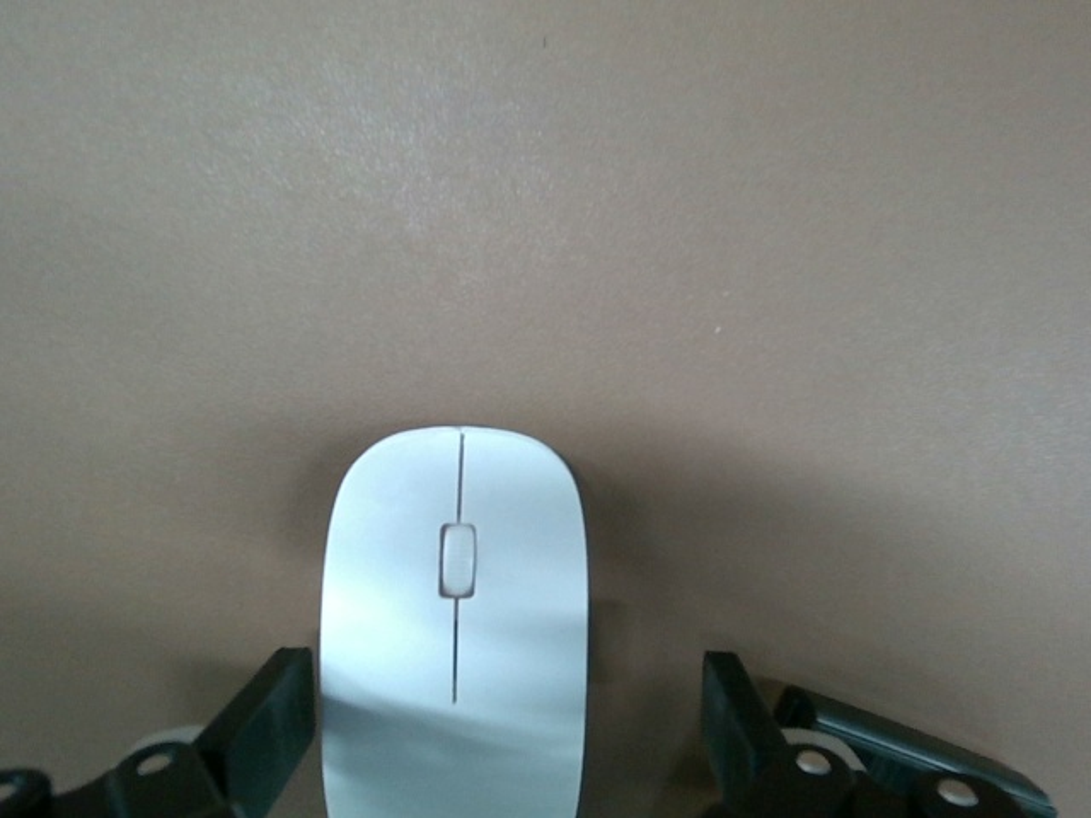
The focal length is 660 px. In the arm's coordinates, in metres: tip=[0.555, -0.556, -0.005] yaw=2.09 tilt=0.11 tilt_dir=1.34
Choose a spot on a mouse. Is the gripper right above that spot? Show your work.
Mouse: at (456, 622)
Where the gripper would land: (509, 666)
Error right in the image ≈ -0.011 m
Error up in the image ≈ 0.020 m
Image right, in the arm's axes = (cos(yaw), sin(yaw)) = (cos(2.09), sin(2.09)) = (-0.496, 0.868)
Image up, in the arm's axes = (-sin(yaw), cos(yaw)) = (-0.868, -0.496)
Move = error right * image right + error up * image up = -0.011 * (-0.496, 0.868) + 0.020 * (-0.868, -0.496) = (-0.012, -0.019) m
Target = tip + move = (0.555, -0.556) + (-0.012, -0.019) = (0.543, -0.575) m
Length of the move = sqrt((-0.012)^2 + (-0.019)^2) = 0.022 m
Lined up (within 0.02 m)? 0.022 >= 0.02, so no
